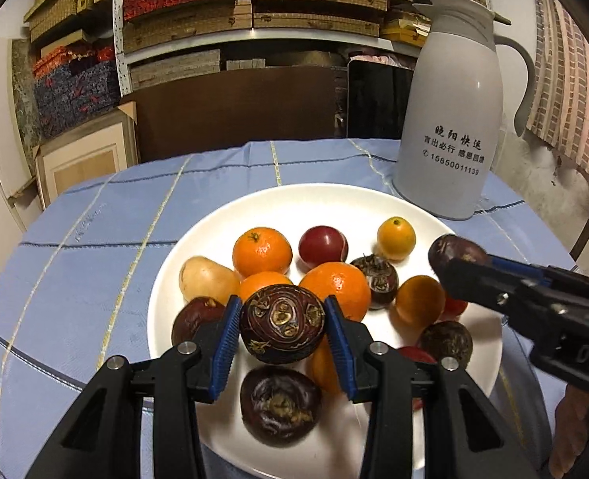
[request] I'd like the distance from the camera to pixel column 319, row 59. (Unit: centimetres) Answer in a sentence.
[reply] The depth is 84.1 cm.
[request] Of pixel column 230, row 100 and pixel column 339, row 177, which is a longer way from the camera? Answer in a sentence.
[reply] I'd go with pixel column 230, row 100.
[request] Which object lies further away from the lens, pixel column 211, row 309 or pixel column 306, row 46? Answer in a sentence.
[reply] I think pixel column 306, row 46.
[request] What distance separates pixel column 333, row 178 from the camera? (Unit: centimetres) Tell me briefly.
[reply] 33.9 cm.
